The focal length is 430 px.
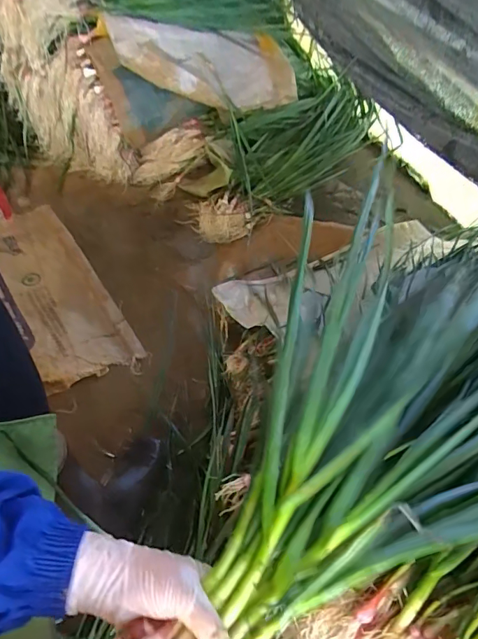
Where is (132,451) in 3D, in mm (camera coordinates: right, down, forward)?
(-175, 221, 700)

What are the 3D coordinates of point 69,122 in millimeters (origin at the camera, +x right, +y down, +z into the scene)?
(-410, -468, 1145)

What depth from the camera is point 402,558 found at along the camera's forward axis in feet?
1.060

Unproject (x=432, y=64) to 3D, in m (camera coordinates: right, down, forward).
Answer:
(0.386, -0.495, 0.913)

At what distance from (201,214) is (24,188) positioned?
48.8 cm

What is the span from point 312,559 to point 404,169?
1054 mm

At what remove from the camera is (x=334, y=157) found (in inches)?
44.49

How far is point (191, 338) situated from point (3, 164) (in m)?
0.747

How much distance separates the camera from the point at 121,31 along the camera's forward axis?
3.345ft

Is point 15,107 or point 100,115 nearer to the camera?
point 100,115

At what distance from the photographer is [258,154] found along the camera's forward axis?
112.4cm

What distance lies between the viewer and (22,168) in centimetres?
123.0

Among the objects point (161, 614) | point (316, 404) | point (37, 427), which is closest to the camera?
point (161, 614)

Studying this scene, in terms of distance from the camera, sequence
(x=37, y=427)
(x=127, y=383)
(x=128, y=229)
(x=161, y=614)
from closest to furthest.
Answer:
(x=161, y=614), (x=37, y=427), (x=127, y=383), (x=128, y=229)

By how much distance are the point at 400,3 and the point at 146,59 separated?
515mm

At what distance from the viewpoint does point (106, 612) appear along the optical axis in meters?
0.298

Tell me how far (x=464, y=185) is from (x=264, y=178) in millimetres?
484

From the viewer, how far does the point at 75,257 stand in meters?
1.054

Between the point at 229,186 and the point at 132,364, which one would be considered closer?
the point at 132,364

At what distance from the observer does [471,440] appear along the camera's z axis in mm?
399

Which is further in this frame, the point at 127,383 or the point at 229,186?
the point at 229,186

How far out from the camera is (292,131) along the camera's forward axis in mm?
1158

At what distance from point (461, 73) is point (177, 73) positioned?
22.90 inches
